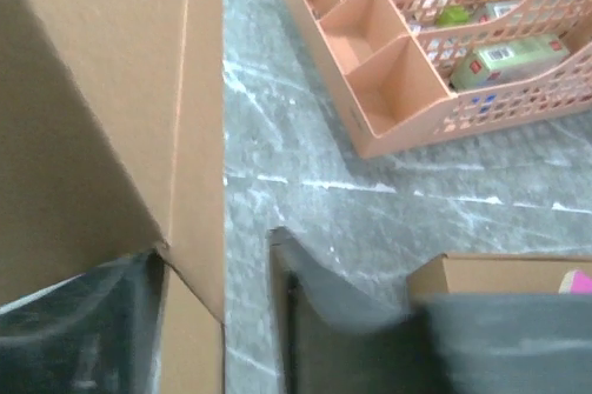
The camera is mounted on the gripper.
The pink book: nearer than 24 inches to the end effector's fingertips? (yes/no)

yes

Sideways adjustment for the cardboard at (451, 273)? Roughly is fine. Don't use digits.

seven inches to the right

What forward advance puts the fingertips level with the cardboard at (451, 273)? Roughly is fine. Don't use digits.

four inches

